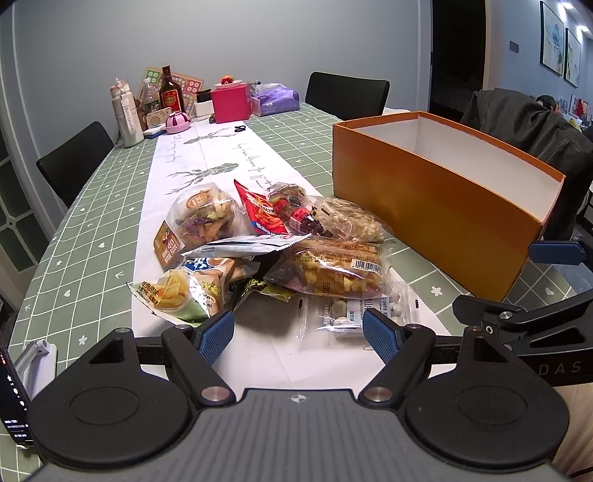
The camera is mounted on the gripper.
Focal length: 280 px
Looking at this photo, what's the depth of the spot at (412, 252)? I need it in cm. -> The spot at (412, 252) sits about 31 cm away.
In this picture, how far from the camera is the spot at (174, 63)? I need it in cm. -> 86 cm.
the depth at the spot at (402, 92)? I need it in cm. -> It's 129 cm away.
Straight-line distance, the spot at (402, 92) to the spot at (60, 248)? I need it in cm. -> About 162 cm.
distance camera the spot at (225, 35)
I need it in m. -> Around 0.86 m.
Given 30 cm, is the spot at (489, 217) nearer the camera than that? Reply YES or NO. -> YES
